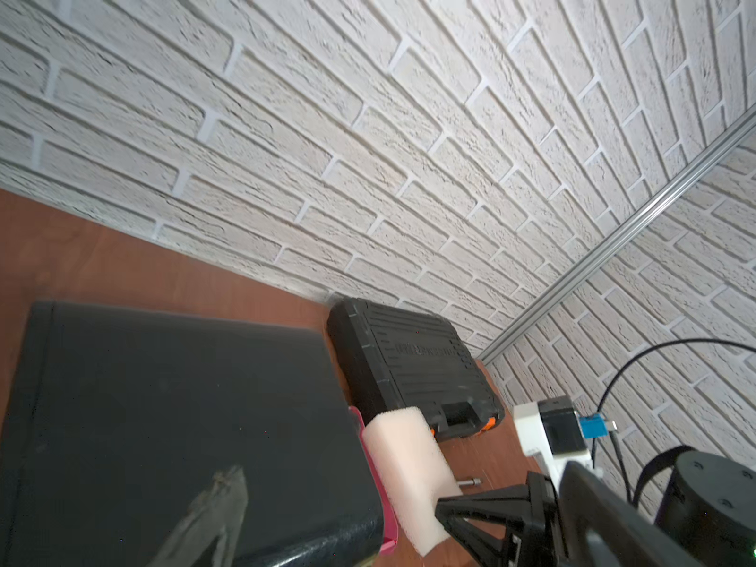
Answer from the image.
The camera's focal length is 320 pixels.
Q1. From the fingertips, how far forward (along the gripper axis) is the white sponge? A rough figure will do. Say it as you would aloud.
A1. fifteen centimetres

